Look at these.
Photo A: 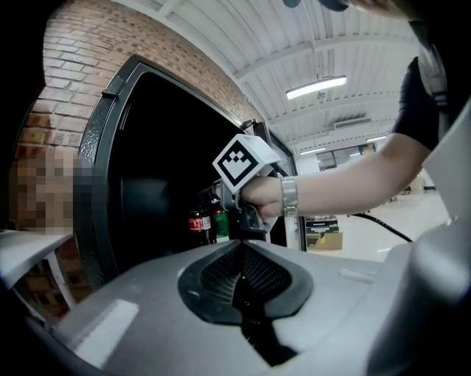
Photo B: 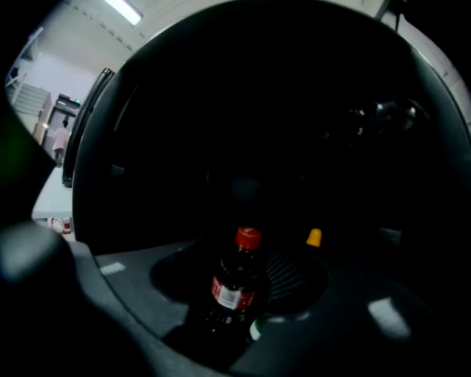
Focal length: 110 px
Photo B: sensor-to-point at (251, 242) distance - 11.1cm.
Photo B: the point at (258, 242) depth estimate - 11.7cm.
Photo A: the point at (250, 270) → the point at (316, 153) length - 513.9cm.
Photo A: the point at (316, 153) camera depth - 382.4cm.
